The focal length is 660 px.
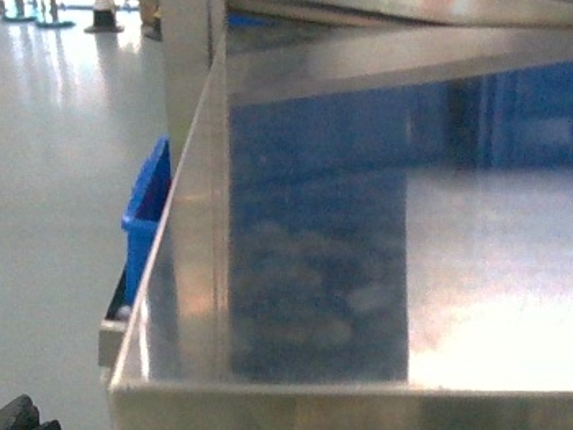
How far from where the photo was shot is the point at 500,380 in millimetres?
194

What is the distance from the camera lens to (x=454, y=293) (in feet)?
0.78

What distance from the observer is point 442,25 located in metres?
0.71

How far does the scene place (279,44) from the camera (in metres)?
0.59

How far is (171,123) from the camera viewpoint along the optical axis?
0.71 meters

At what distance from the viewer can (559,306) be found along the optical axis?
23.1 cm

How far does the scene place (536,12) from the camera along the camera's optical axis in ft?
2.30

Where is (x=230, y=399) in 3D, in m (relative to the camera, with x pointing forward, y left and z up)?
(0.189, 0.017, -0.055)

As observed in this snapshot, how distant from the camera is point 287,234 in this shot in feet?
0.90

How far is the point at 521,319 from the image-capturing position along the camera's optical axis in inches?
8.79
